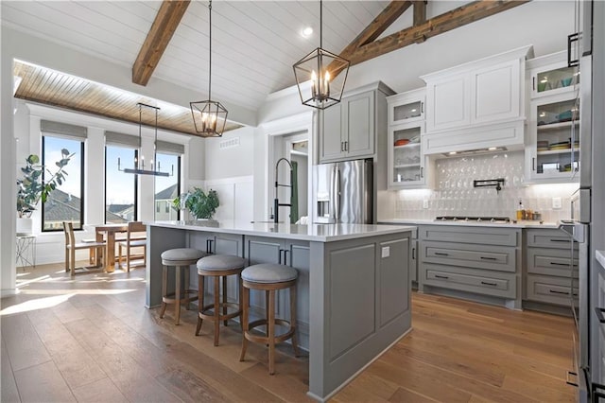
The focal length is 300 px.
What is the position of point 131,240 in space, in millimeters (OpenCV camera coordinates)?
(-3445, 792, 6074)

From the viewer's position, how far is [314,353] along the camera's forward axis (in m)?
1.79

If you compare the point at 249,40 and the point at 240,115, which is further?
the point at 240,115

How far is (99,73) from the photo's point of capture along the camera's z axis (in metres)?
4.23

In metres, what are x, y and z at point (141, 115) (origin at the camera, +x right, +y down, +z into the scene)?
(-3.53, -1.87, 6.59)

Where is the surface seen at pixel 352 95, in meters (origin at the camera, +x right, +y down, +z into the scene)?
(0.76, -1.63, 4.62)

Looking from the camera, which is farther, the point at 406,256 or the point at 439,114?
the point at 439,114

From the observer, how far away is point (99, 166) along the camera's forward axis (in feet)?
21.3

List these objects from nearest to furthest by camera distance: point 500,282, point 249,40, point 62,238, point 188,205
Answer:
1. point 500,282
2. point 249,40
3. point 62,238
4. point 188,205

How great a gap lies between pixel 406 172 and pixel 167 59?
402 centimetres

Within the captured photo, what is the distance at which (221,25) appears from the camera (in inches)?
170

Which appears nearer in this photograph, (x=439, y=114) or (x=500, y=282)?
(x=500, y=282)

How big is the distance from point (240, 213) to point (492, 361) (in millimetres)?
6185

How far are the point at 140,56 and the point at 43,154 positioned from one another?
341 centimetres

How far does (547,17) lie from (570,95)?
4.01 feet

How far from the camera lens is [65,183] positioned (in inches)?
243

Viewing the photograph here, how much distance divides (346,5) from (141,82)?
334 centimetres

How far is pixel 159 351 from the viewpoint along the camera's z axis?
227 cm

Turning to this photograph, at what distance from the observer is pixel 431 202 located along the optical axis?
436 cm

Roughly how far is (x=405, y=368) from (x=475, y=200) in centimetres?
276

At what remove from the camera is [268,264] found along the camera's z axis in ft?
7.48

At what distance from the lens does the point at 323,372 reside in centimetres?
174

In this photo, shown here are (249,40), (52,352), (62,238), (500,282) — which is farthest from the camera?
(62,238)
